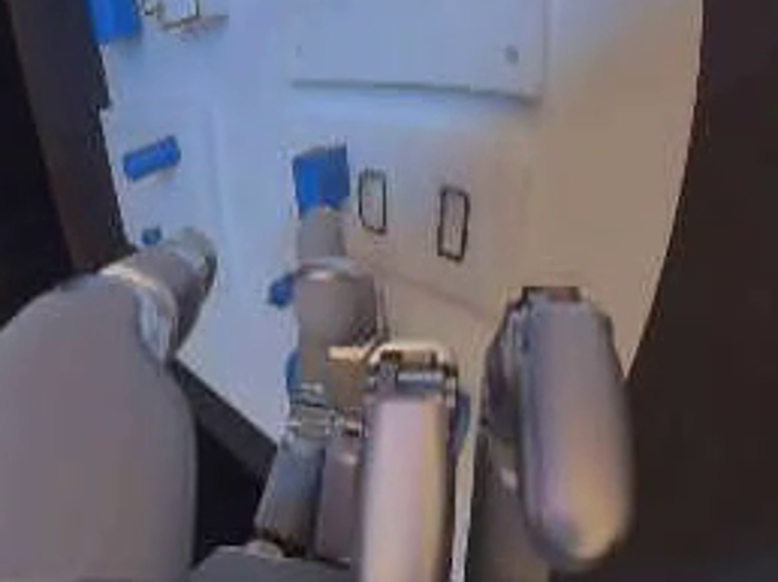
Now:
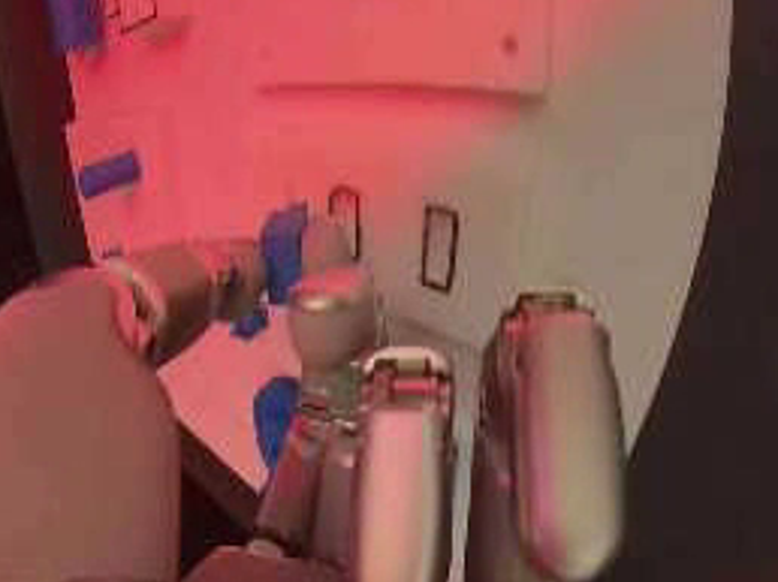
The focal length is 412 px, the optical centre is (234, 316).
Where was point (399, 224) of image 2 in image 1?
[419, 203]
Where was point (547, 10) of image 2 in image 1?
[544, 25]
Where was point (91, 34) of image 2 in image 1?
[130, 29]
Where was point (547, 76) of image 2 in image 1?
[544, 81]
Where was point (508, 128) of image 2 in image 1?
[511, 124]
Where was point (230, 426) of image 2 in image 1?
[261, 388]
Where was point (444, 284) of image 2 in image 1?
[458, 255]
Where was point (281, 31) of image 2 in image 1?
[315, 35]
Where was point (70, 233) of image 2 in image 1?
[105, 217]
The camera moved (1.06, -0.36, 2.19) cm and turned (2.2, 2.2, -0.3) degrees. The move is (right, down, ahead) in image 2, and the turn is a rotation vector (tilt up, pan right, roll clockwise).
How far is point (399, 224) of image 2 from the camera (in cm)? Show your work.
Same point in image 1: (419, 203)
Lens distortion: too large to triangulate
Estimated depth ≈ 12.9 cm
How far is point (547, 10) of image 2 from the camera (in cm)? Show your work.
Same point in image 1: (544, 25)
Lens distortion: too large to triangulate
Estimated depth ≈ 7.6 cm
